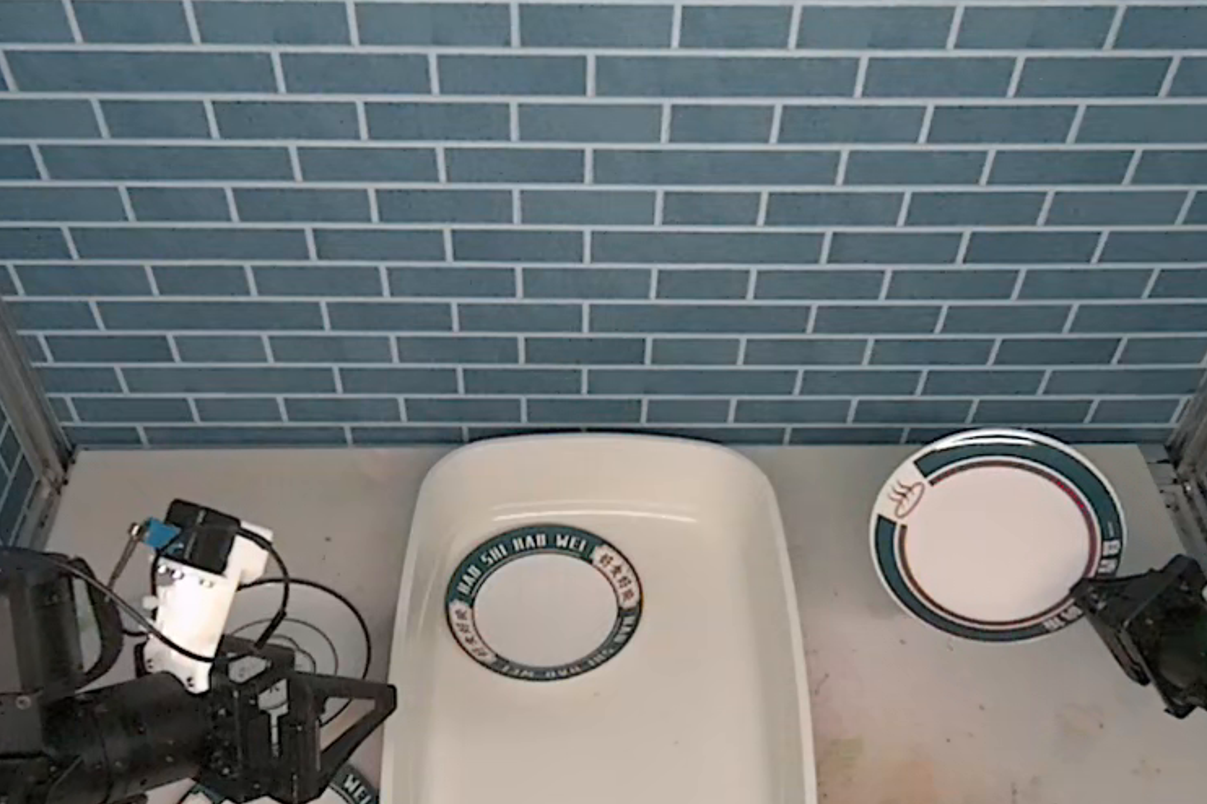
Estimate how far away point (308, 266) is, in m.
1.106
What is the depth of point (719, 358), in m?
1.190
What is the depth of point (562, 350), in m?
1.178
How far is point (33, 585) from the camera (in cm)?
53.4
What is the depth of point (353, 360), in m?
1.193
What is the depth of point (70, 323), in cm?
114.9
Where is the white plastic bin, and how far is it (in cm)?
(675, 780), 99.4 cm
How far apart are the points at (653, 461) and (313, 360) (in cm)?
35.6
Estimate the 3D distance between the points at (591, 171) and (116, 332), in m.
0.485
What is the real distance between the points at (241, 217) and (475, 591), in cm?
39.2
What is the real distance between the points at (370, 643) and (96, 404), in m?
0.426
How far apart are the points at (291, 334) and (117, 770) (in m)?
0.668
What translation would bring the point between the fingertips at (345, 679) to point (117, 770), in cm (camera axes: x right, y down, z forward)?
-8.5, 3.2, -12.2
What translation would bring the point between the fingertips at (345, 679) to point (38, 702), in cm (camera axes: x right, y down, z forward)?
-10.1, -0.7, -17.2
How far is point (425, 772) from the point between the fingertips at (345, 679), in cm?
30.7
